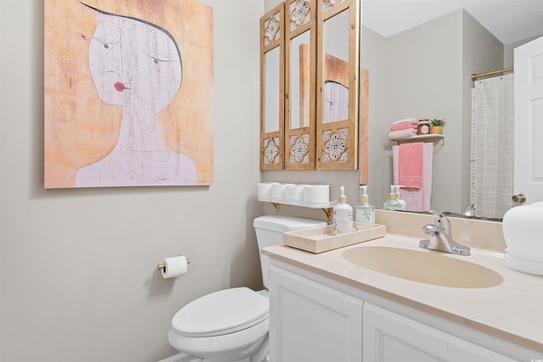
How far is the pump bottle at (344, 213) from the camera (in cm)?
122.2
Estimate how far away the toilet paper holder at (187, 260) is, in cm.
153.4
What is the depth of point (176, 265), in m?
1.514
